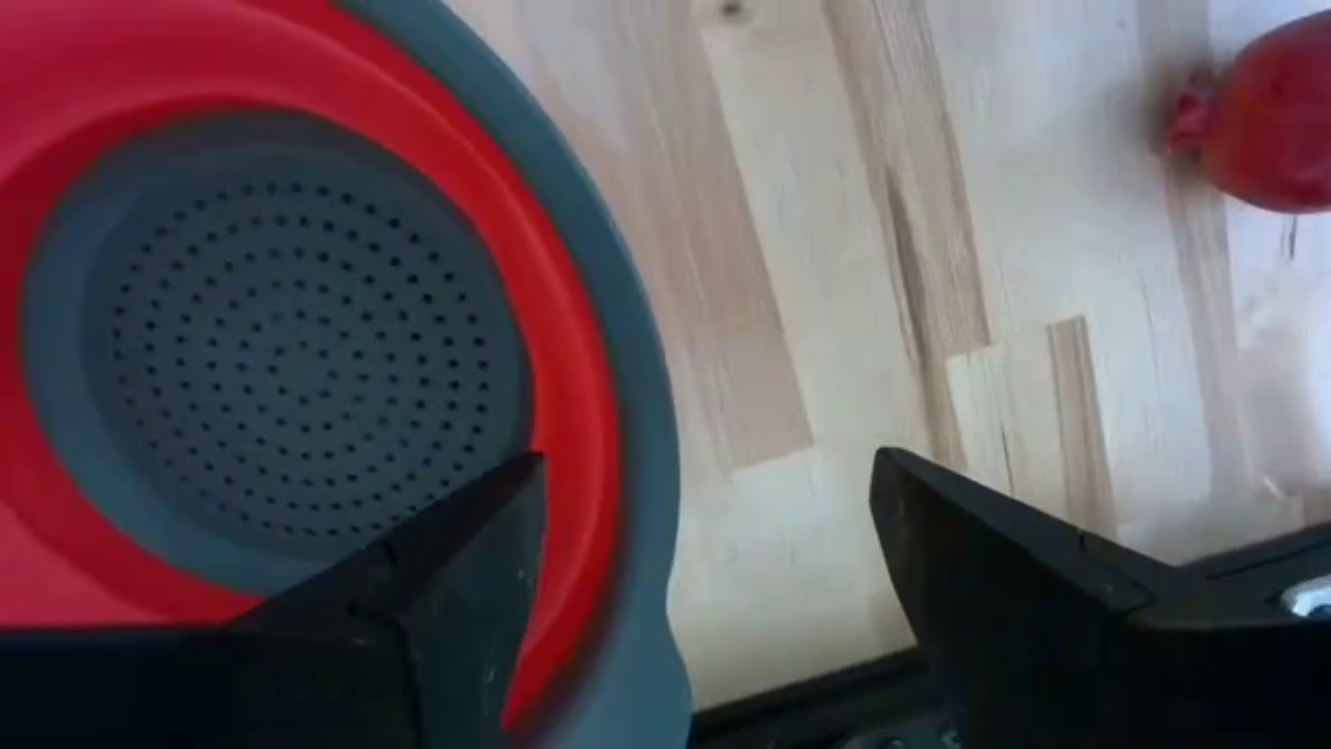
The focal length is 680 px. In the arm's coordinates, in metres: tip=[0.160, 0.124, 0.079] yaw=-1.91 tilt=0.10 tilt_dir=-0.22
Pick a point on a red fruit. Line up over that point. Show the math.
Red fruit: at (1255, 123)
Spot straight below the gripper: (701, 354)
Offset right in the image ≈ 0.130 m
Offset up in the image ≈ 0.063 m
Image right, in the arm's axes = (cos(yaw), sin(yaw)) = (cos(-1.91), sin(-1.91)) = (-0.333, -0.943)
Image up, in the arm's axes = (-sin(yaw), cos(yaw)) = (0.943, -0.333)
Move = offset right × image right + offset up × image up = 0.130 × (-0.333, -0.943) + 0.063 × (0.943, -0.333) = (0.016, -0.144) m
New position = tip + move = (0.160, 0.124) + (0.016, -0.144) = (0.176, -0.020) m
Length of the move = √(0.016² + (-0.144)²) = 0.145 m
Lined up before the move (within 0.02 m)? 0.145 ≥ 0.02, so no
